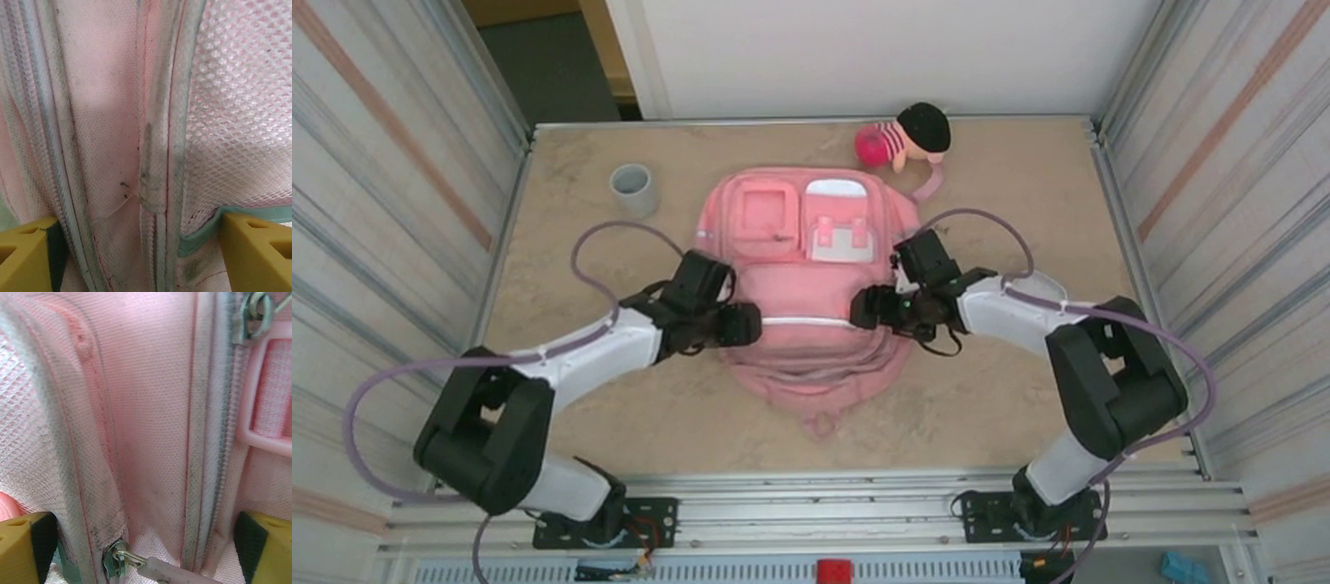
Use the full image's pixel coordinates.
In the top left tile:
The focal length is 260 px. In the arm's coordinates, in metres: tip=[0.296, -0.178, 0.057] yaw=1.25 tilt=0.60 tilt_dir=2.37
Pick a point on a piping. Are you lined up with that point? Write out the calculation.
Piping: at (157, 141)
Spot straight below the gripper: (143, 229)
Error right in the image ≈ -0.001 m
Error up in the image ≈ 0.031 m
Image right, in the arm's axes = (cos(yaw), sin(yaw)) = (cos(1.25), sin(1.25)) = (0.315, 0.949)
Image up, in the arm's axes = (-sin(yaw), cos(yaw)) = (-0.949, 0.315)
Move = error right × image right + error up × image up = -0.001 × (0.315, 0.949) + 0.031 × (-0.949, 0.315) = (-0.030, 0.009) m
Target = tip + move = (0.296, -0.178) + (-0.030, 0.009) = (0.266, -0.169) m
Distance to move = √((-0.030)² + 0.009²) = 0.031 m
Lined up (within 0.02 m)? 0.031 ≥ 0.02, so no
